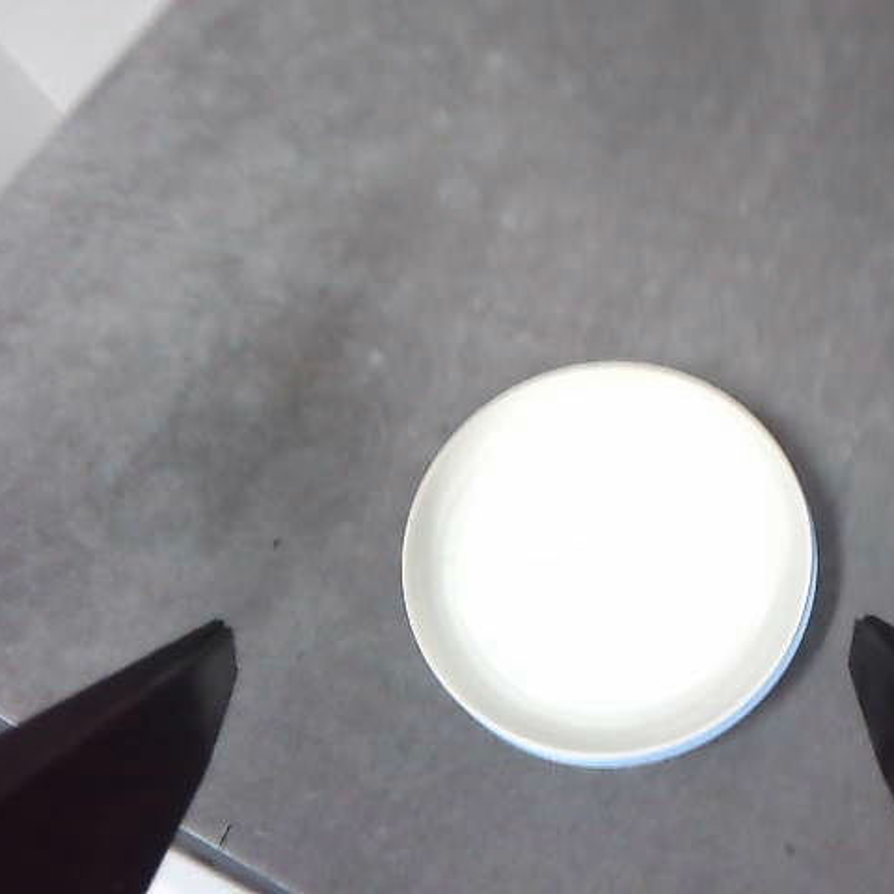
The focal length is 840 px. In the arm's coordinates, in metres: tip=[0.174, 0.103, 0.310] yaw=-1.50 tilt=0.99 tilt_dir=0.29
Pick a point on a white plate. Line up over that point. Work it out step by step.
White plate: at (611, 548)
Where the gripper would land: (760, 878)
Offset right in the image ≈ -0.053 m
Offset up in the image ≈ 0.153 m
Image right, in the arm's axes = (cos(yaw), sin(yaw)) = (cos(-1.50), sin(-1.50)) = (0.071, -0.997)
Image up, in the arm's axes = (-sin(yaw), cos(yaw)) = (0.997, 0.071)
Move = offset right × image right + offset up × image up = -0.053 × (0.071, -0.997) + 0.153 × (0.997, 0.071) = (0.149, 0.064) m
New position = tip + move = (0.174, 0.103) + (0.149, 0.064) = (0.323, 0.167) m
Length of the move = √(0.149² + 0.064²) = 0.162 m
Lined up before moving (within 0.02 m)? 0.162 ≥ 0.02, so no
